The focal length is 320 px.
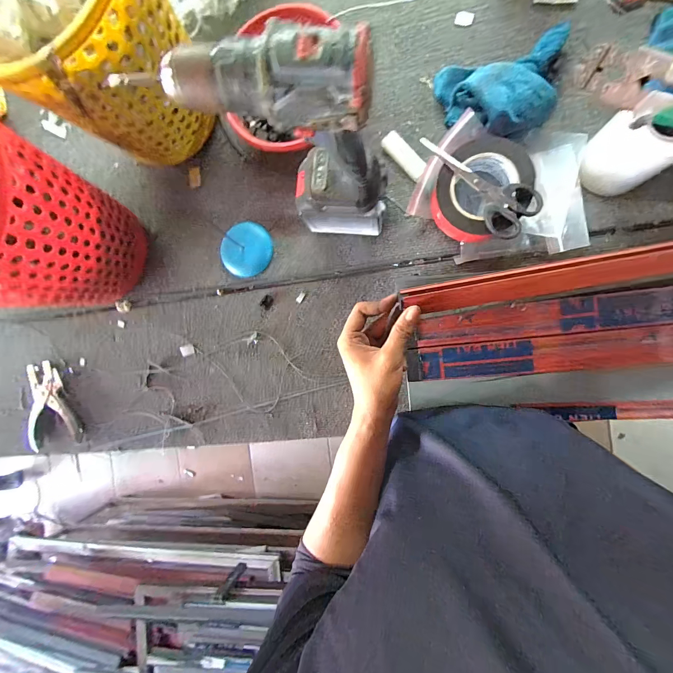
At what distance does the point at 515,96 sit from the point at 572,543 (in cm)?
49.3

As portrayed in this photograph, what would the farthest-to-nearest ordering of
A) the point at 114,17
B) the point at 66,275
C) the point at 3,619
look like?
1. the point at 3,619
2. the point at 66,275
3. the point at 114,17

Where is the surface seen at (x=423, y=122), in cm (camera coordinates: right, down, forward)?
(13.1, -32.2, 48.7)

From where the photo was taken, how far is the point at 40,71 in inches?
12.39

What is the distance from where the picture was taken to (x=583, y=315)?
0.44 m

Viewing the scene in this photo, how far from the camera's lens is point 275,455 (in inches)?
64.02

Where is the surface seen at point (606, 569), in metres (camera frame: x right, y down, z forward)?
(0.157, 0.136, 0.187)

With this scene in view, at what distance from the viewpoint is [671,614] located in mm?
160

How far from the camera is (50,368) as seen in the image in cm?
55.4

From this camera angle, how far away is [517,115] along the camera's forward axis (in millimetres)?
415

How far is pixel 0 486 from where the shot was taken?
1.42 metres

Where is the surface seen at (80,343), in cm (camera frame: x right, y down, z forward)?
(-43.8, 1.2, 55.1)

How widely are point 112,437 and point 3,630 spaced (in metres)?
1.00

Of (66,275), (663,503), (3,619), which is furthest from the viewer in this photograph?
(3,619)

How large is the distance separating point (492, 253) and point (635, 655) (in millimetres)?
430

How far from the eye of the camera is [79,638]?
95.7 cm

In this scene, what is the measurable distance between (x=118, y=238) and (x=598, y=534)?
2.049 ft

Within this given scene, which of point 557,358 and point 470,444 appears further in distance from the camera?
point 557,358

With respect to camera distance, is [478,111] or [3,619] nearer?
[478,111]

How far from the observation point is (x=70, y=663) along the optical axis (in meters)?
1.00

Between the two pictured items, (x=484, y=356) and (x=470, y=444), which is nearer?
(x=470, y=444)

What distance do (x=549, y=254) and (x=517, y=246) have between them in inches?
1.67

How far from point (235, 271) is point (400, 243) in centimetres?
26.2
